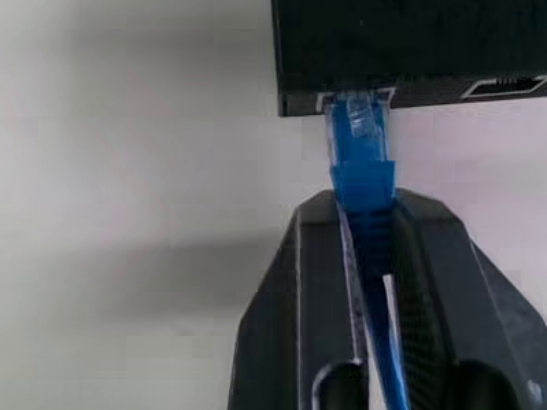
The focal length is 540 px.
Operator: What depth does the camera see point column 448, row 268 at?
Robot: Somewhere near 0.070 m.
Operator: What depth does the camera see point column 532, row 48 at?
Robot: Somewhere near 0.080 m.
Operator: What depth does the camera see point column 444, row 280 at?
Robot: Somewhere near 0.068 m.
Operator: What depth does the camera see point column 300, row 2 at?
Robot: Somewhere near 0.081 m.
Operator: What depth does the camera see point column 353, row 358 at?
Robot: Somewhere near 0.061 m.
